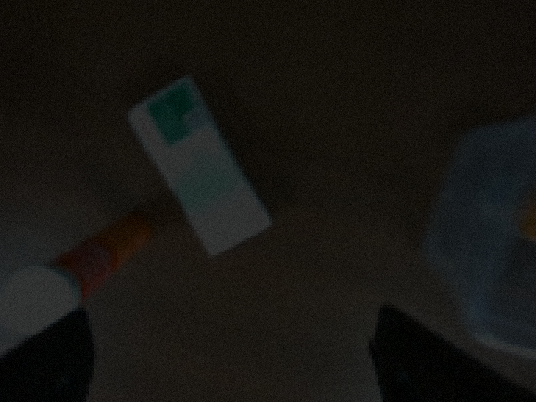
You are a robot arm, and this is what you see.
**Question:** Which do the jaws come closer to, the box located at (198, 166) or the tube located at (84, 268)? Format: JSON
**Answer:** {"value": "tube"}

